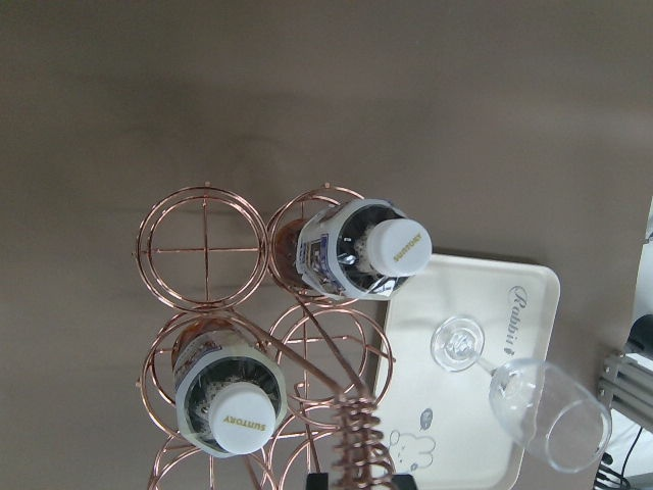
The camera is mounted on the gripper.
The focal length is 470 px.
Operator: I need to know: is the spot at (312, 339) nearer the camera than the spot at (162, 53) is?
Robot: no
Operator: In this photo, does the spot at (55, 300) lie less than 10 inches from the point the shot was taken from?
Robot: no
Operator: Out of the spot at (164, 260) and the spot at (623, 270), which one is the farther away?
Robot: the spot at (623, 270)
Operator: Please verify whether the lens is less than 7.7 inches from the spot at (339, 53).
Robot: no
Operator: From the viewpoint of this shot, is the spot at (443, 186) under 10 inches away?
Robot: no
